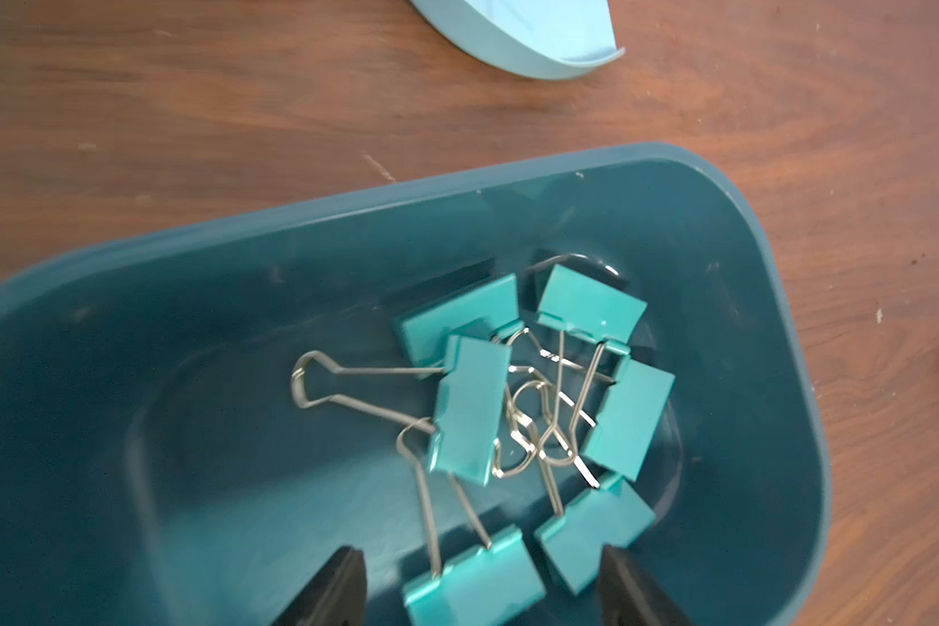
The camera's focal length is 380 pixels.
Rotate the picture 90 degrees clockwise: which edge, bottom or top, is the blue clip @ column 629, row 414 now closer to? Bottom.
If this shot were printed on clear film and looked at from the front, would the blue clip @ column 629, row 414 appear on the right or left of the teal clip @ column 478, row 361? Right.
To centre the dark teal storage box @ column 146, row 498 by extending the frame, which side should I extend, left or right? Left.
